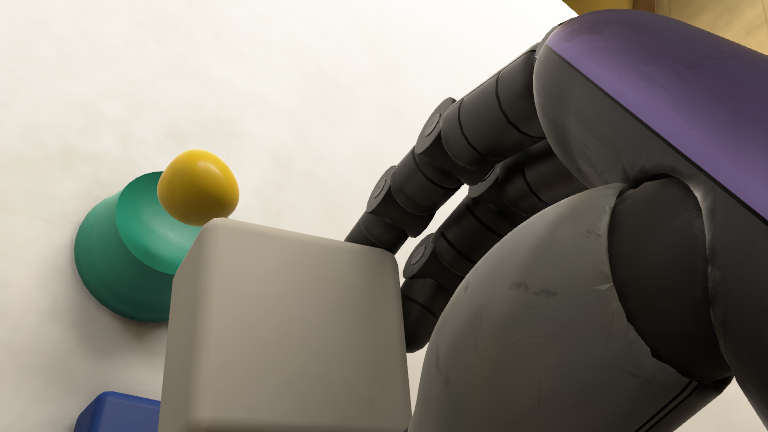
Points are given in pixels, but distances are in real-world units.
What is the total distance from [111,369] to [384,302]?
0.28 metres

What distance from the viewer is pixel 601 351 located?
0.12 m

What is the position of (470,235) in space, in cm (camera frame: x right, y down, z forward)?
(3.8, 0.9, 30.0)

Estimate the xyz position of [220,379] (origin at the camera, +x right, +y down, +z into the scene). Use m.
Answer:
(-0.057, 0.057, 0.241)

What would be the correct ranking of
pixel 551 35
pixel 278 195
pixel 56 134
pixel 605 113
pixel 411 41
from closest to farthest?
pixel 605 113
pixel 551 35
pixel 56 134
pixel 278 195
pixel 411 41

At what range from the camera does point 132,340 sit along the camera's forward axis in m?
0.50

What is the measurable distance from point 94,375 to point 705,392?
1.447ft

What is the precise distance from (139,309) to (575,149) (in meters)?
0.41

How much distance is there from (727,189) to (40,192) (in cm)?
50.7

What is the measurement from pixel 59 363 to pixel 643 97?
440 mm

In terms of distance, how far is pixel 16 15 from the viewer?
571 millimetres

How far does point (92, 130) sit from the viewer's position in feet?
1.84

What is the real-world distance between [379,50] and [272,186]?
0.907ft

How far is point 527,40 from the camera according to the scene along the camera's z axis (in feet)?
3.48

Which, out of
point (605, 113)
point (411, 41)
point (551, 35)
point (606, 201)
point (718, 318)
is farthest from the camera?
point (411, 41)

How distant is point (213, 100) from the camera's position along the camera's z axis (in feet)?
2.13

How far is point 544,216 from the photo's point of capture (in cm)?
14.0

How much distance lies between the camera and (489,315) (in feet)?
0.45

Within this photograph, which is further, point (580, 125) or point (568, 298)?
point (580, 125)

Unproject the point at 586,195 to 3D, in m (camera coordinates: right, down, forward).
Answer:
(0.040, -0.004, 0.137)

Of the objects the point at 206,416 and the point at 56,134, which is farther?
the point at 56,134

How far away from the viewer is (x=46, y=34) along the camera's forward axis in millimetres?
579

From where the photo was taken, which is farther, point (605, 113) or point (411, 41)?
point (411, 41)
